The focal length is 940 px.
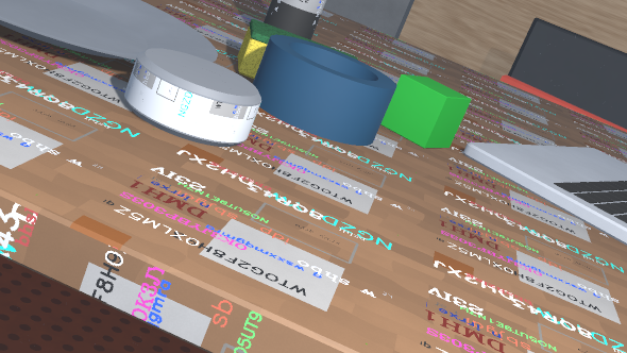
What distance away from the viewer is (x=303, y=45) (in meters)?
0.77

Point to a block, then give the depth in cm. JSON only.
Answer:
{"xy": [425, 112], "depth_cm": 80.3}

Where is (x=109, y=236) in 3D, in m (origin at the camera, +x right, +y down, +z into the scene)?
(-0.089, 0.026, 0.408)

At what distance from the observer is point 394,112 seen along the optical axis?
0.82 meters

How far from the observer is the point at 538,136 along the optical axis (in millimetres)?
1082

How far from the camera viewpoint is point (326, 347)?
398 mm

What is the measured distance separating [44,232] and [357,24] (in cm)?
104.8

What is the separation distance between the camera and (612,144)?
1.25 metres

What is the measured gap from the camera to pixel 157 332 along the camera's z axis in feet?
7.37

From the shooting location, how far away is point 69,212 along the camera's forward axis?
1.363 ft

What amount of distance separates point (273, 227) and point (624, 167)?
63.8 cm

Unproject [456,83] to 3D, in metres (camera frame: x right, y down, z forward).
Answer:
(0.183, -0.120, 1.229)

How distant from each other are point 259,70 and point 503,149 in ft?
0.85

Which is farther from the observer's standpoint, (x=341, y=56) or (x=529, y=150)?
(x=529, y=150)

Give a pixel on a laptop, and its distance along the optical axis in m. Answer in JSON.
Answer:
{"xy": [612, 200], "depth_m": 0.834}

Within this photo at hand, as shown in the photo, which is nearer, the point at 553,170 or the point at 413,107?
the point at 413,107

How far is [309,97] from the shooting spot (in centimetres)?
70.2

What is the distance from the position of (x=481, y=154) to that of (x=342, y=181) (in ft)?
0.79
